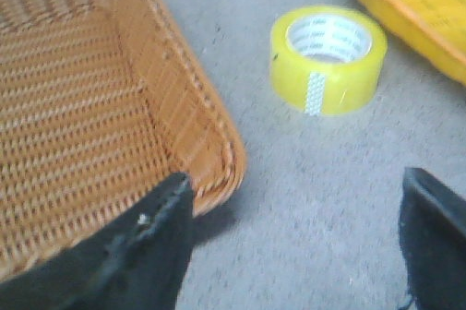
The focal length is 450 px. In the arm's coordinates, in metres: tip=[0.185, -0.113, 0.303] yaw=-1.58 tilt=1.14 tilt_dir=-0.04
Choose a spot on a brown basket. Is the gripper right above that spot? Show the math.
Brown basket: at (112, 107)
Where the gripper would land: below the picture
Gap right in the picture ~ -0.134 m
Gap up in the picture ~ 0.204 m
Picture right, in the arm's axes = (cos(yaw), sin(yaw)) = (cos(-1.58), sin(-1.58)) = (-0.009, -1.000)
Picture up, in the arm's axes = (-sin(yaw), cos(yaw)) = (1.000, -0.009)
Move = gap right * picture right + gap up * picture up = -0.134 * (-0.009, -1.000) + 0.204 * (1.000, -0.009) = (0.205, 0.132) m
Goal = tip + move = (0.185, -0.113) + (0.205, 0.132) = (0.390, 0.019) m
Length of the move = sqrt(0.205**2 + 0.132**2) = 0.244 m
Lined up (within 0.02 m)? 0.244 >= 0.02, so no
